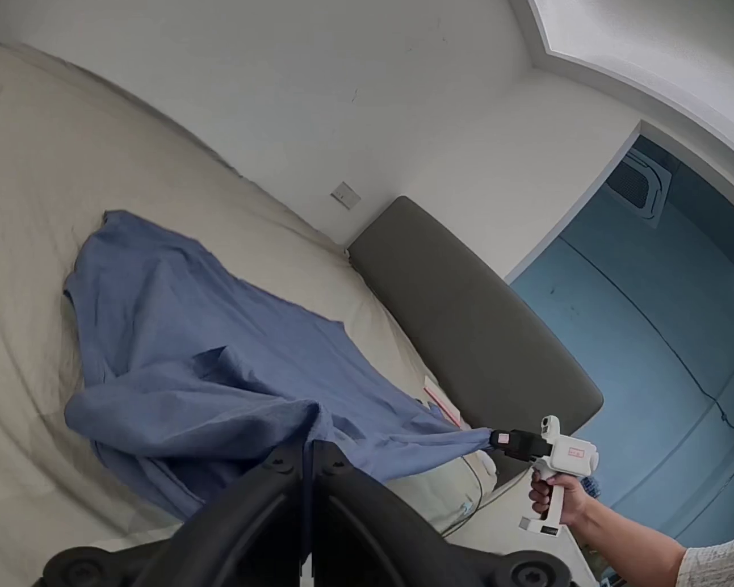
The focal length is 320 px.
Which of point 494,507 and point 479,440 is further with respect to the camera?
point 494,507

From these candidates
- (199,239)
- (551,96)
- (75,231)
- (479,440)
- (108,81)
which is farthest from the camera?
(551,96)

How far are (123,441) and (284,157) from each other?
4.842 feet

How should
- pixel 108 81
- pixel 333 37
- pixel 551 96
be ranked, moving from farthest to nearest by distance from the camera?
pixel 551 96 > pixel 333 37 > pixel 108 81

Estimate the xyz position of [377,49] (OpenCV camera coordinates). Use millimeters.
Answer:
(98, -1141, 1245)

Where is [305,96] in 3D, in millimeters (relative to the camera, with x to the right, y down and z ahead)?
(-243, -885, 1260)

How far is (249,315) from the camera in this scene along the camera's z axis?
53.6cm

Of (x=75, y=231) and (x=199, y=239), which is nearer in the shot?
(x=75, y=231)

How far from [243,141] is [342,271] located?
0.736 meters

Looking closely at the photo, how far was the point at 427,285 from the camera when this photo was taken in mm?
1529

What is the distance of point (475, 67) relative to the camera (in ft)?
5.019

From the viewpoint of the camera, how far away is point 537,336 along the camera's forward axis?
1.163 metres

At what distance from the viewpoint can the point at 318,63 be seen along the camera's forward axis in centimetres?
117.9

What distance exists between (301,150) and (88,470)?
4.982 feet

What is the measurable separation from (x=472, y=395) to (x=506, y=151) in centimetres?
130.9

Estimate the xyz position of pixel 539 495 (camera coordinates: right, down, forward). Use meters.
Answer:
(0.362, 0.389, 0.511)

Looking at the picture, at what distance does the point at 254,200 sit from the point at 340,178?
2.018 feet

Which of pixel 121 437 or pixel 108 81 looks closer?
pixel 121 437

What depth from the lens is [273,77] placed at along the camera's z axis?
3.712 ft

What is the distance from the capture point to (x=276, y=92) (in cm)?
118.3

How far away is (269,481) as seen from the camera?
7.5 cm

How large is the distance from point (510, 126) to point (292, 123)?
1.263m

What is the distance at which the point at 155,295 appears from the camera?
34.8 centimetres
